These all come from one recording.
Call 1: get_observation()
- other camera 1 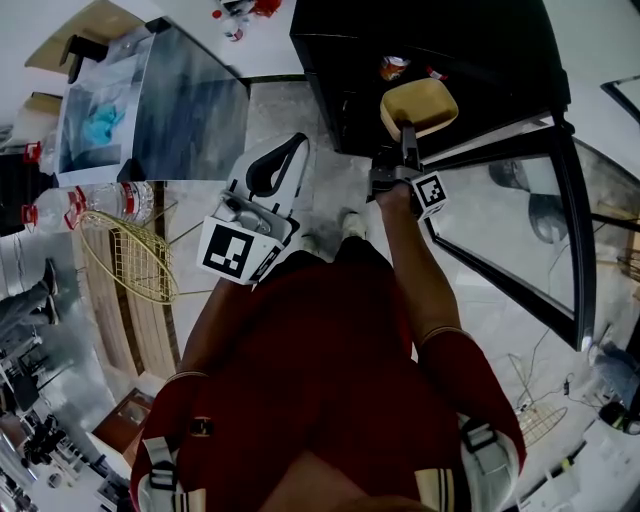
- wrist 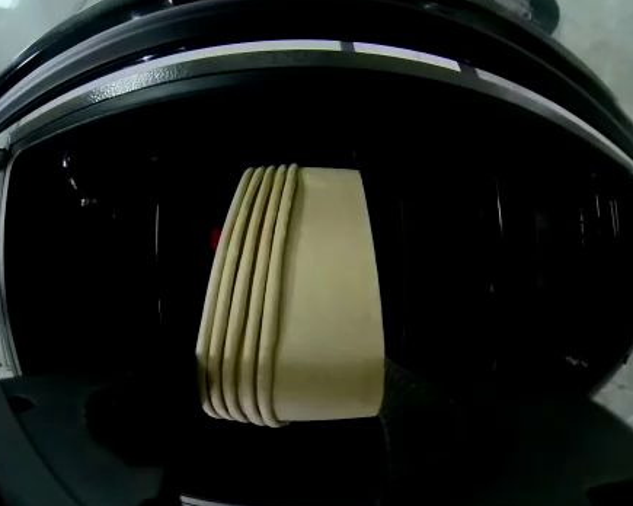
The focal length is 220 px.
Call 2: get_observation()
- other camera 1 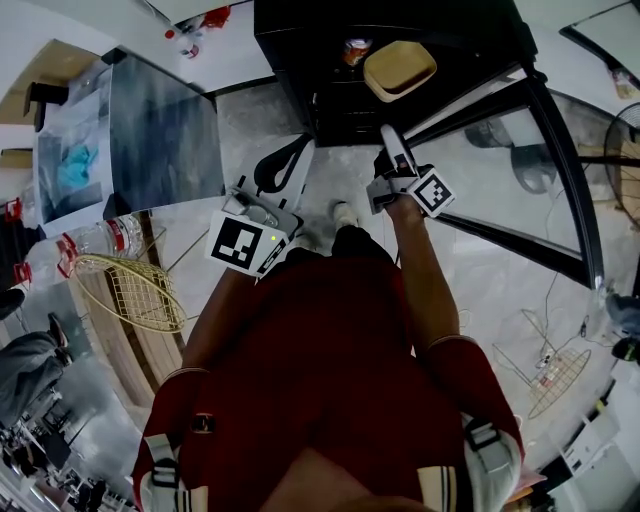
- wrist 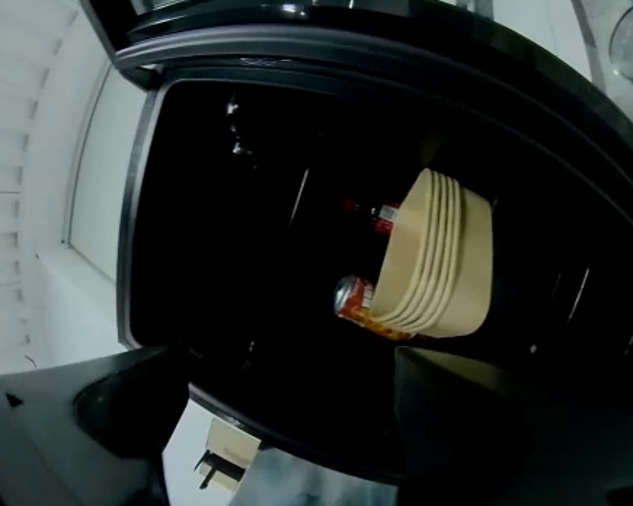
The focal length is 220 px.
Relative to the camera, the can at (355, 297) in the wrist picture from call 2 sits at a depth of 29 cm.
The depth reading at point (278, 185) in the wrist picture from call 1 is 10 cm.
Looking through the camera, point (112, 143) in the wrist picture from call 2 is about 86 cm away.
